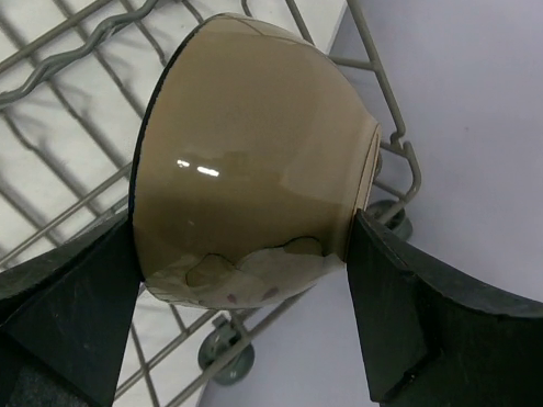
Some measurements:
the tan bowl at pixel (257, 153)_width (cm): 6.9
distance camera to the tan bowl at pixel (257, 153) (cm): 11.6
